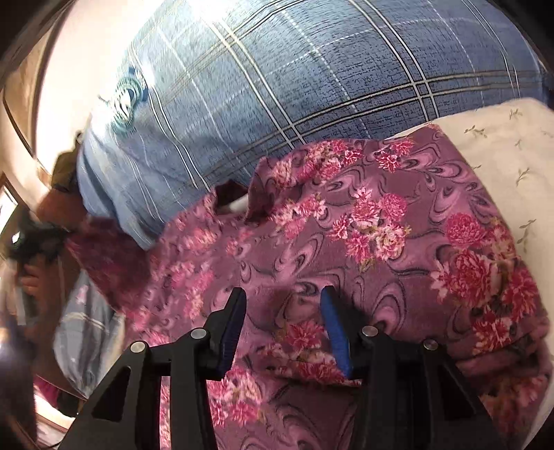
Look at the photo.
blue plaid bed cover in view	Y.
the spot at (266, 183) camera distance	0.236 m.
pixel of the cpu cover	Not found.
